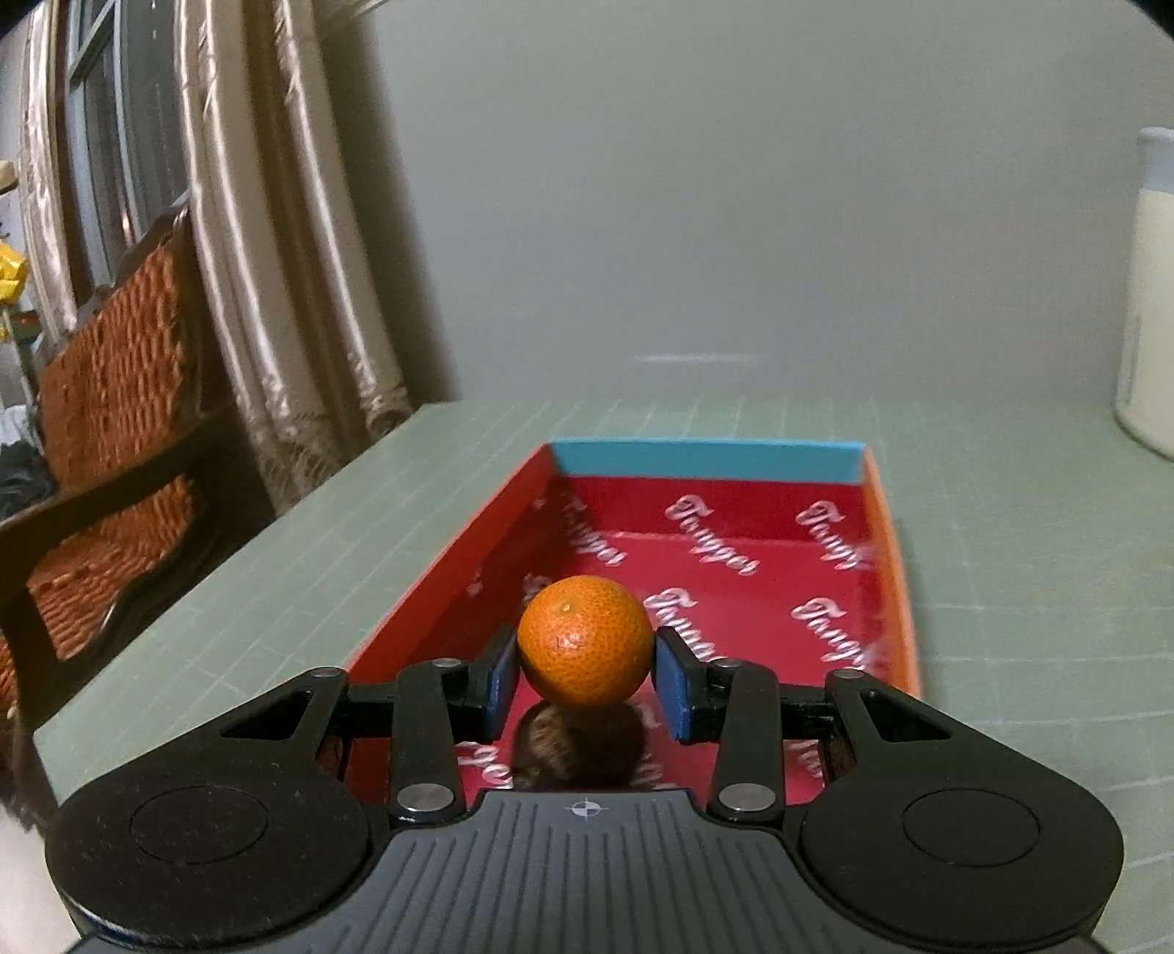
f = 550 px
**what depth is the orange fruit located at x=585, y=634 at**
Looks like 132 millimetres.

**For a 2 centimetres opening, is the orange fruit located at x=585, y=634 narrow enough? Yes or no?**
no

